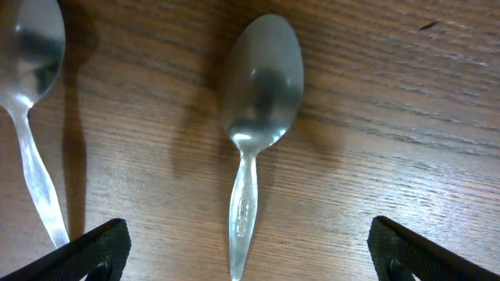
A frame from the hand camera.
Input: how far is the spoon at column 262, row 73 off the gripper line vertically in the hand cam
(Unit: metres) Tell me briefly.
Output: 0.056 m up relative to the gripper axis.
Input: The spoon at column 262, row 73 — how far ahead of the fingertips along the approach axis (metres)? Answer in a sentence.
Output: It's 0.011 m.
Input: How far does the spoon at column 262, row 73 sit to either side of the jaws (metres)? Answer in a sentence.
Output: It's 0.005 m right.
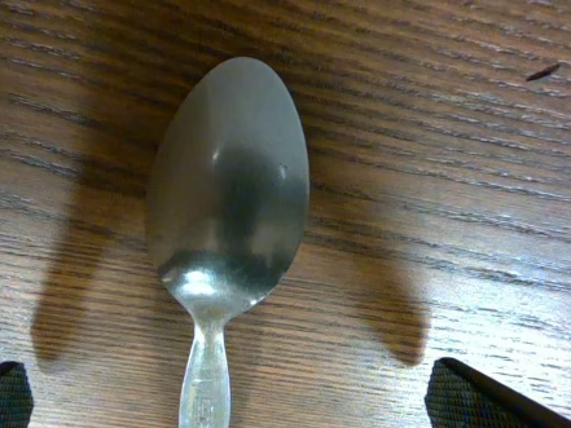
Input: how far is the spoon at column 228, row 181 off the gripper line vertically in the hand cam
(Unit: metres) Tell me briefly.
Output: 0.050 m up relative to the gripper axis.
